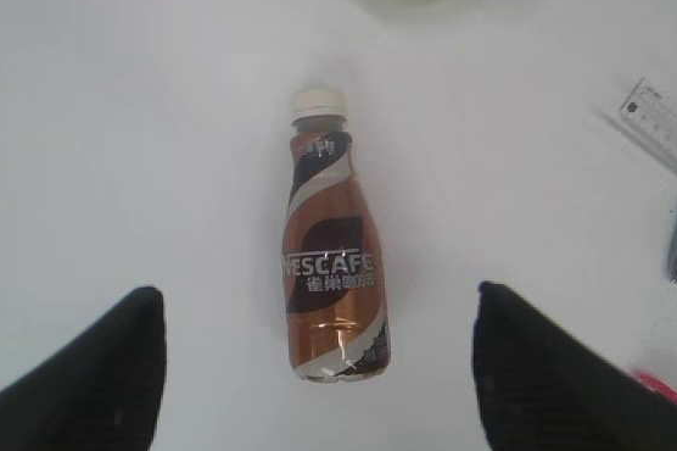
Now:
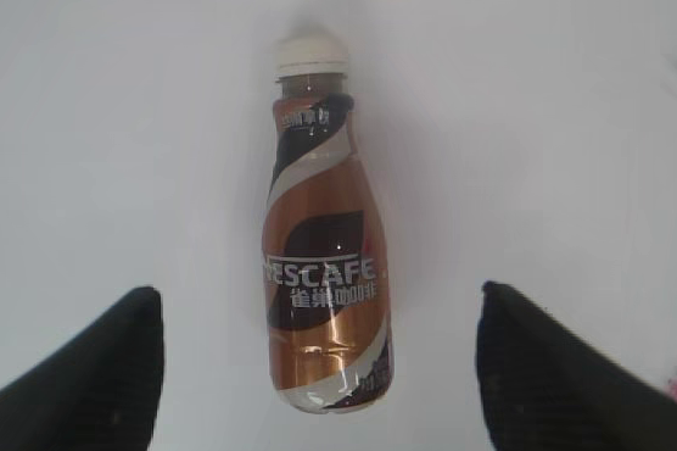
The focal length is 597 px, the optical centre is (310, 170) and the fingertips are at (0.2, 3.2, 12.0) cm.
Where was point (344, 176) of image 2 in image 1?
[347, 190]
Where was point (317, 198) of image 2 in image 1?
[326, 206]
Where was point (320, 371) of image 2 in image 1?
[331, 343]
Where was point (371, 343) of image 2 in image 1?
[372, 322]
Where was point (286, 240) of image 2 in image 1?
[303, 239]
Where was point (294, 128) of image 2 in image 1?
[307, 156]
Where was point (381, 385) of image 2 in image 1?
[381, 358]
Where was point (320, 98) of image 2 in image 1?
[327, 132]
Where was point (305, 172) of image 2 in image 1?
[316, 187]
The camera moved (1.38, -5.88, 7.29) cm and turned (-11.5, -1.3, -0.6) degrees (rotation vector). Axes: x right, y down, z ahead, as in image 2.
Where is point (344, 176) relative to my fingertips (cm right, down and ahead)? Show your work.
Same point in image 1: (347, 190)
Lens distortion: small
Corrected for the turn = (347, 190) rotated by (11.5, 1.3, 0.6) degrees = (362, 70)
Disparity in y = 70 − 176 = -106 px
Pixels from centre = 70 − 170 = -100 px
Depth = (focal length × move down − pixels from centre × move ahead) / disparity = (597 × (-5.88) − (-100) × 7.29) / (-106) = (-3510.36 − (-729)) / (-106) = -2781.36 / (-106) = 26.2 cm
Right of the camera = (x − centre x) × depth / focal length = (344 − 310) × 26.2 / 597 = 1.5 cm
Down from the camera = (y − centre y) × depth / focal length = (176 − 170) × 26.2 / 597 = 0.3 cm
Offset = (right, down, depth) − fingertips = (1.5, 0.3, 26.2) − (0.2, 3.2, 12.0) = (1.3, -2.9, 14.2) cm
Would the fingertips close on that exact spot? no
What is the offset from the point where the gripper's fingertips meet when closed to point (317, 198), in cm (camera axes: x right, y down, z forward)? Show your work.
Same point in image 1: (326, 206)
Lens distortion: small
Corrected for the turn = (326, 206) rotated by (11.5, 1.3, 0.6) degrees = (340, 86)
Disparity in y = 86 − 198 = -112 px
Pixels from centre = 86 − 170 = -84 px
Depth = (focal length × move down − pixels from centre × move ahead) / disparity = (597 × (-5.88) − (-84) × 7.29) / (-112) = (-3510.36 − (-612.36)) / (-112) = -2898 / (-112) = 25.9 cm
Right of the camera = (x − centre x) × depth / focal length = (317 − 310) × 25.9 / 597 = 0.3 cm
Down from the camera = (y − centre y) × depth / focal length = (198 − 170) × 25.9 / 597 = 1.2 cm
Offset = (right, down, depth) − fingertips = (0.3, 1.2, 25.9) − (0.2, 3.2, 12.0) = (0.1, -2.0, 13.9) cm
Would the fingertips close on that exact spot? no
